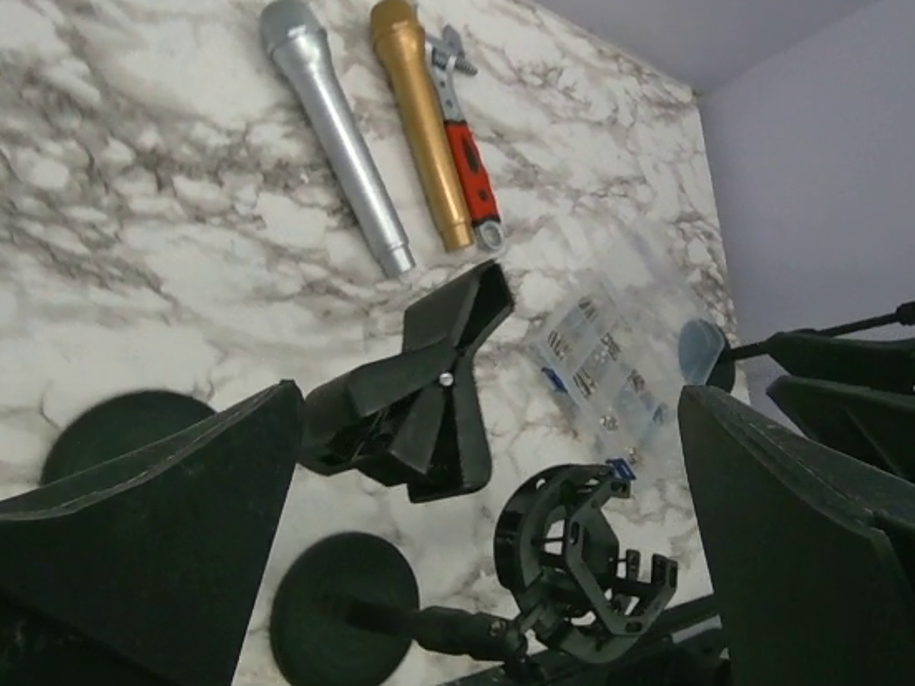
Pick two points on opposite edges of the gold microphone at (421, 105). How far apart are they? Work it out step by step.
Actual size ≈ 23.0 cm
Endpoints: (385, 1), (470, 245)
Apparent size = √((470 − 385)² + (245 − 1)²) = 258 px
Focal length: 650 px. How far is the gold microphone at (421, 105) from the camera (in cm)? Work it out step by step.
Distance = focal length × actual size ÷ apparent size = 650 × 23.0 ÷ 258 = 57.9 cm
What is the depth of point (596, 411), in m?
0.68
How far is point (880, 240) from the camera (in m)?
0.84
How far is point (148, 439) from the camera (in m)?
0.39
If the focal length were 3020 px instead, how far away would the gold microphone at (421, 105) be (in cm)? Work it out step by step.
Distance = focal length × actual size ÷ apparent size = 3020 × 23.0 ÷ 258 = 269.2 cm
